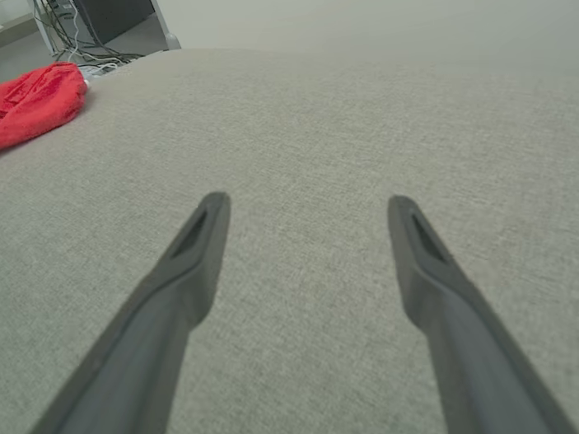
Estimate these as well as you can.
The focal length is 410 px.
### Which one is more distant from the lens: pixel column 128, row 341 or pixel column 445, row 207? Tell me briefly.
Pixel column 445, row 207, I'd say.

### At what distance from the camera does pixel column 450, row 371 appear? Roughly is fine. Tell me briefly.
About 3 inches from the camera.

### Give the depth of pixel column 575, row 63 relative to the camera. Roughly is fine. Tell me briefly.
Its depth is about 20 inches.

